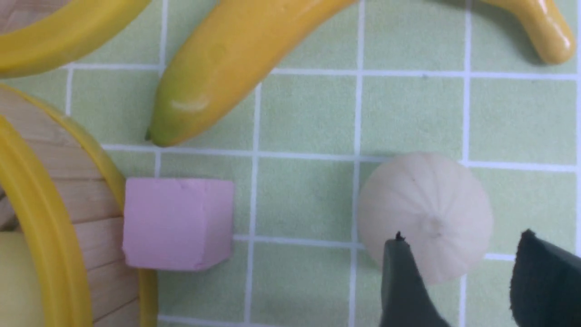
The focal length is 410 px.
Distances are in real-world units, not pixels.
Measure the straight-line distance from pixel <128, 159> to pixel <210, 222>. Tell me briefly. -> Straight line: 6.5 cm.
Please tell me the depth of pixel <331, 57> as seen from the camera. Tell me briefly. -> 19.6 cm, roughly.
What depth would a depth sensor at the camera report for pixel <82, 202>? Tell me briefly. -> Pixel <82, 202> sits about 16.5 cm away.
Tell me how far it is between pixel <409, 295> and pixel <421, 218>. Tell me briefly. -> I'd say 6.6 cm.
